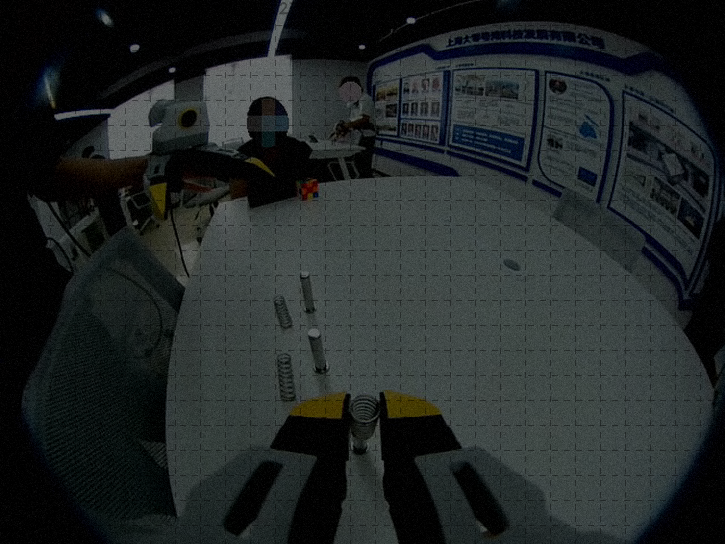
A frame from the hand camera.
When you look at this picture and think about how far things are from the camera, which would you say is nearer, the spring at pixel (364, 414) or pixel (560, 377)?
The spring at pixel (364, 414)

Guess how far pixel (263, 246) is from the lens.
450 millimetres

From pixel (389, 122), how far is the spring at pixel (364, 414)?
4364 millimetres

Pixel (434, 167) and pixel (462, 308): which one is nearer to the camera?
Pixel (462, 308)

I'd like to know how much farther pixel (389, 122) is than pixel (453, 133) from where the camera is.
1114 millimetres

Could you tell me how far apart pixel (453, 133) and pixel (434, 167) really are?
607 millimetres

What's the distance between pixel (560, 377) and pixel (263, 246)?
548 millimetres

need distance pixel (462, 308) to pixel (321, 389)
217 millimetres

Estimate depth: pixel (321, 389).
219 millimetres

